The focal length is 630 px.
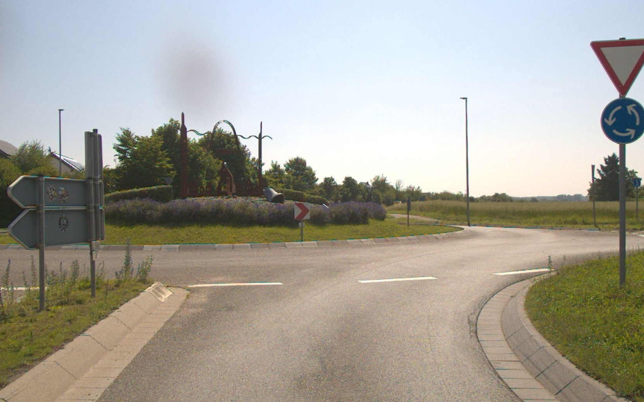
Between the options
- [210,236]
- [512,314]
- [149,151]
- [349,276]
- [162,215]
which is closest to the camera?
[512,314]

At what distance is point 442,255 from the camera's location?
15937mm

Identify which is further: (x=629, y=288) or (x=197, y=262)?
(x=197, y=262)

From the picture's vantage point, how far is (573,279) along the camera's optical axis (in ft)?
31.0

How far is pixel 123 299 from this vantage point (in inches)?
326

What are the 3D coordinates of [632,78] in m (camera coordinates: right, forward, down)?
(4.16, 8.55, -1.56)

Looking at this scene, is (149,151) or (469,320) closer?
(469,320)

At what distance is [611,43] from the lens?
859 centimetres

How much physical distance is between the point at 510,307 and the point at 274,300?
340cm

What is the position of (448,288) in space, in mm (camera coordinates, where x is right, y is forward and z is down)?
(2182, 10877, 1435)

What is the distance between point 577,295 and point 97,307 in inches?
244

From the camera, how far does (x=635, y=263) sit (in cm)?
1224

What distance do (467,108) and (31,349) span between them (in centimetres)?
3987

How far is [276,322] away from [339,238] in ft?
44.7

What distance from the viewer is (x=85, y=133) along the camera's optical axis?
8.46 m

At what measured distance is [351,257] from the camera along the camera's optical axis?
49.1 feet

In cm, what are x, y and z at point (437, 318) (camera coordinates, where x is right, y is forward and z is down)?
(150, 819, 146)

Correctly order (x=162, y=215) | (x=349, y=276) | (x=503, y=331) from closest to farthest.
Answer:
1. (x=503, y=331)
2. (x=349, y=276)
3. (x=162, y=215)

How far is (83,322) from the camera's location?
6.56 metres

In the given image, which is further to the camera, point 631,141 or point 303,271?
point 303,271

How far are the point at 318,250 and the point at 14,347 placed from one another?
11.8m

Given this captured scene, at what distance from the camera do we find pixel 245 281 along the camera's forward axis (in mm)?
11185

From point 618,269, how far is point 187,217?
47.9ft
